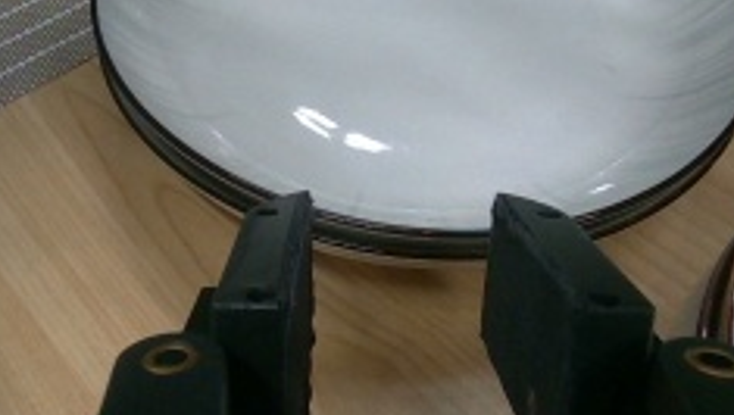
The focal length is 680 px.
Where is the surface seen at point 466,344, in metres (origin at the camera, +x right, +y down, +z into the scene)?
(0.024, 0.034, 0.167)

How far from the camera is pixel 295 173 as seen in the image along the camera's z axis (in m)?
0.180

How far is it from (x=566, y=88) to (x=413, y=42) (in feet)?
0.159

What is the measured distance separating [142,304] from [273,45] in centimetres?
8.8

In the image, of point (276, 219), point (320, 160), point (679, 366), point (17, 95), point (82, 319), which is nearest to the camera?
point (679, 366)

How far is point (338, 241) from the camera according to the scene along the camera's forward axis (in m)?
0.142

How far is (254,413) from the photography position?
0.244 feet

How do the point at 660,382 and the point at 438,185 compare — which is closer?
the point at 660,382

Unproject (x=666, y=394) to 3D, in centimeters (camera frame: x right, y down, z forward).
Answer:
(2.9, 1.8, 6.8)

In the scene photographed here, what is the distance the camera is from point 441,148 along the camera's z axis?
0.192 metres

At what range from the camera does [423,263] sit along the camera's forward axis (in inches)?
5.75

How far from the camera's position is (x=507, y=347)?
0.097 metres

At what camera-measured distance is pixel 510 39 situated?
0.215 m

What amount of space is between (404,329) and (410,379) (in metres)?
0.013

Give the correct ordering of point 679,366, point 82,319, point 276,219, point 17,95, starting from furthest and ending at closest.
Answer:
point 17,95 → point 82,319 → point 276,219 → point 679,366

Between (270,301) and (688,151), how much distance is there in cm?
12.0

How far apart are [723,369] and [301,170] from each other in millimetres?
126

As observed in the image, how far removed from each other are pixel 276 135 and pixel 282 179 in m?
0.016

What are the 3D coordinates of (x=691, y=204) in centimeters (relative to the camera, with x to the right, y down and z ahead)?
(9.1, -0.1, 19.5)

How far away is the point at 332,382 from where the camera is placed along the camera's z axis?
15.9 centimetres

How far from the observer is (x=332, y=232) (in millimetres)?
140

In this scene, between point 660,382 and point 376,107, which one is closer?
point 660,382

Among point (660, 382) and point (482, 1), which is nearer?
point (660, 382)
